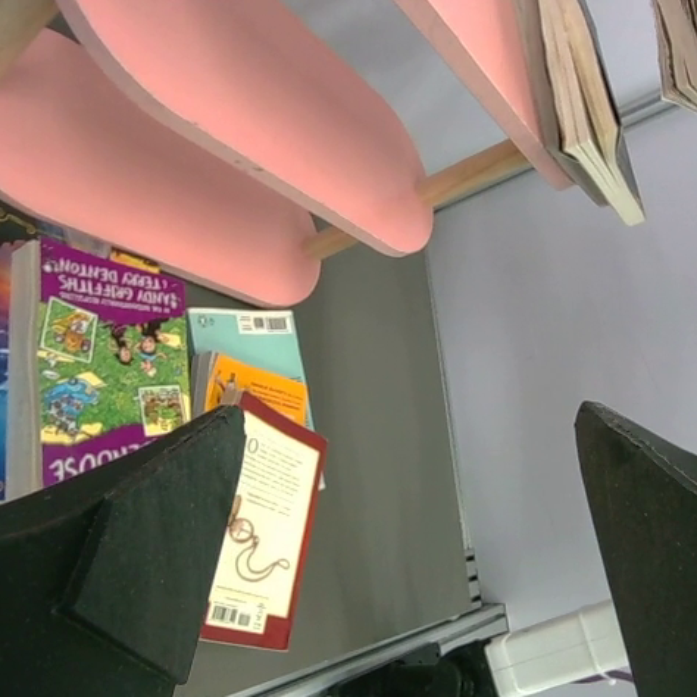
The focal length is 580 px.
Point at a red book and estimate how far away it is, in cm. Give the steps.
Position in the image: (258, 578)
Endpoints: (246, 645), (284, 416)
Apparent size = sqrt((284 - 246)**2 + (645 - 416)**2) = 232 px
Actual size ~ 19.6 cm
Distance from the camera = focal length * actual size / apparent size = 580 * 19.6 / 232 = 49.0 cm
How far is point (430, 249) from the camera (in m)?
1.12
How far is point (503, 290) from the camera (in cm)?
101.6
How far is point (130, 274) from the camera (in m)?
0.46
